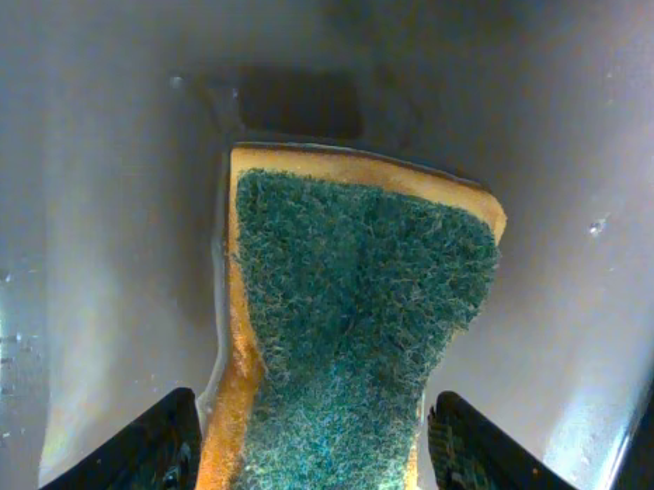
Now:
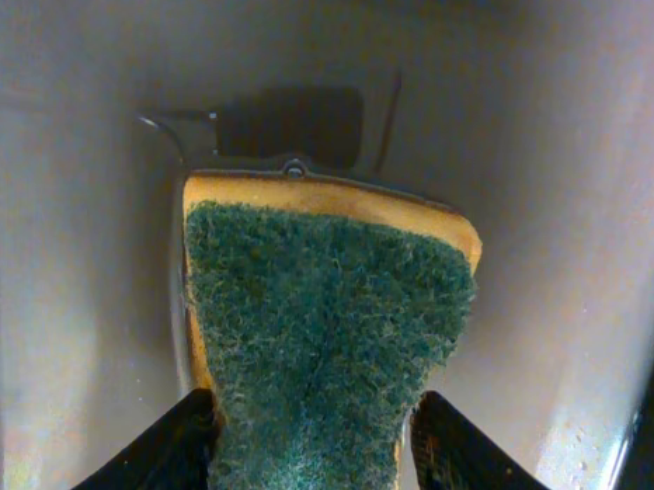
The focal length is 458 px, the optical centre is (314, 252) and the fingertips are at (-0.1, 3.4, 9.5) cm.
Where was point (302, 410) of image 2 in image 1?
[331, 368]
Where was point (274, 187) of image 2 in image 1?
[313, 159]
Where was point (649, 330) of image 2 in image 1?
out of view
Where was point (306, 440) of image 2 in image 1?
[334, 396]
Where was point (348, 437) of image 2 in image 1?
[374, 393]
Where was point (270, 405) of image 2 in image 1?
[304, 359]
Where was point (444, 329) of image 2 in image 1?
[468, 294]
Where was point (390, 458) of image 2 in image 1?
[413, 413]
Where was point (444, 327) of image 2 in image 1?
[468, 293]
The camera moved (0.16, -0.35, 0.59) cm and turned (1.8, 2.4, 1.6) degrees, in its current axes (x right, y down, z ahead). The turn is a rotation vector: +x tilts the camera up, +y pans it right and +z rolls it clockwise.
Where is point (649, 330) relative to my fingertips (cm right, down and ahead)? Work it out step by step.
Same point in image 1: out of view, so can't triangulate
Estimated depth ~ 11.2 cm
Right of the camera = (x - centre x) * depth / focal length = (649 - 314) * 11.2 / 458 = 8.2 cm
Down from the camera = (y - centre y) * depth / focal length = (330 - 252) * 11.2 / 458 = 1.9 cm
Offset = (right, down, depth) - fingertips = (8.2, 1.9, 11.2) - (-0.1, 3.4, 9.5) = (8.3, -1.5, 1.7) cm
Would closing now pinch that exact spot? no
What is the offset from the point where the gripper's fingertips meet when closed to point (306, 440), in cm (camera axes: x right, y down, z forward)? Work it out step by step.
Same point in image 1: (334, 396)
Lens distortion: small
Corrected for the turn = (334, 396) rotated by (-1.8, -2.4, -1.6) degrees = (319, 411)
Parallax in y = 411 - 440 = -29 px
Pixels from centre = 411 - 252 = 159 px
Depth = (focal length * move down - pixels from centre * move ahead) / parallax = (458 * (-0.35) - 159 * 0.59) / (-29) = (-160.3 - 93.81) / (-29) = -254.11 / (-29) = 8.8 cm
Right of the camera = (x - centre x) * depth / focal length = (306 - 314) * 8.8 / 458 = -0.2 cm
Down from the camera = (y - centre y) * depth / focal length = (440 - 252) * 8.8 / 458 = 3.6 cm
Offset = (right, down, depth) - fingertips = (-0.2, 3.6, 8.8) - (-0.1, 3.4, 9.5) = (-0.1, 0.2, -0.7) cm
Would closing now pinch that exact spot? yes
